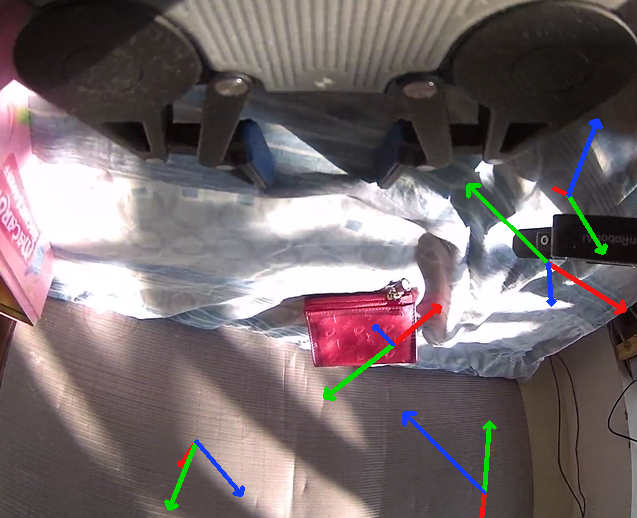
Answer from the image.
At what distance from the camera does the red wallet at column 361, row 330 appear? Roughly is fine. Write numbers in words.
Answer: two hundred fifty-five millimetres
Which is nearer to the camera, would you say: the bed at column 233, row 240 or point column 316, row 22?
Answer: point column 316, row 22
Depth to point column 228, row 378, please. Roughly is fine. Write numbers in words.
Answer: two hundred ninety-six millimetres
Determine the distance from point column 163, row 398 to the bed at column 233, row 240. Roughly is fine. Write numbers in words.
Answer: one hundred ninety millimetres
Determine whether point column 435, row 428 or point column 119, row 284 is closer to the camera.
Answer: point column 119, row 284
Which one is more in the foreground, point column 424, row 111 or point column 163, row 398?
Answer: point column 424, row 111
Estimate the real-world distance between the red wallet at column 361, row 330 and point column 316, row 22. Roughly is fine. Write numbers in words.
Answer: two hundred thirty-seven millimetres
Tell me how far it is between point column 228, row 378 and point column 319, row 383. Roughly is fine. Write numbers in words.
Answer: one hundred millimetres
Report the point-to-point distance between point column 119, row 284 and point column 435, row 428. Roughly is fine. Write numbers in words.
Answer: three hundred ninety-six millimetres
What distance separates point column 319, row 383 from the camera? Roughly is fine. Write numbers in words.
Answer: three hundred thirty millimetres
